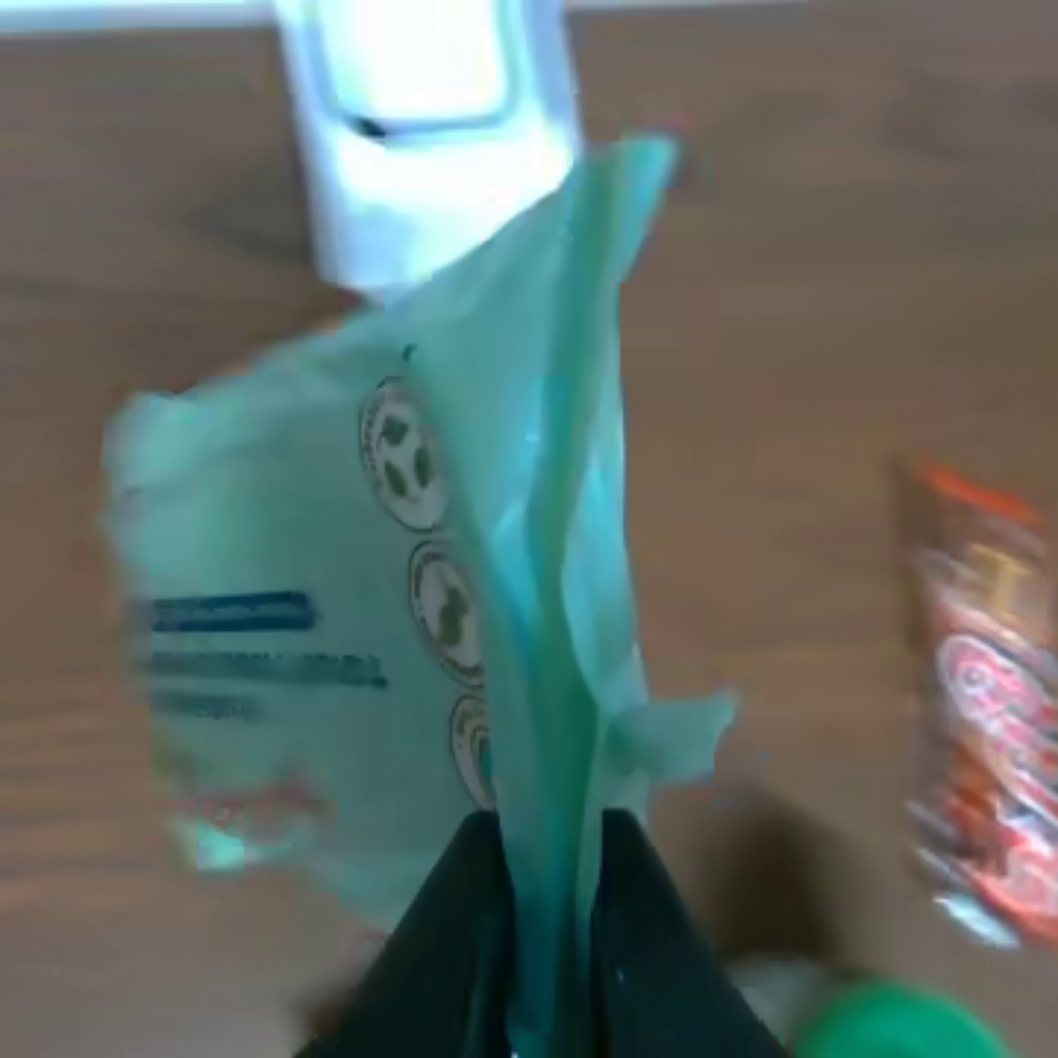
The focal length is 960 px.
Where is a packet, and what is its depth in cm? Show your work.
Position in the image: (991, 803)
Endpoints: (959, 477), (1008, 945)
Size in pixels = √((1008 − 959)² + (945 − 477)²) = 471 px
Physical size ≈ 18.5 cm
Distance from the camera = focal length × physical size ÷ size in pixels = 960 × 18.5 ÷ 471 = 37.7 cm
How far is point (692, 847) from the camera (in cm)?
33.5
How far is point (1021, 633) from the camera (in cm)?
38.7
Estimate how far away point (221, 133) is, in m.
0.390
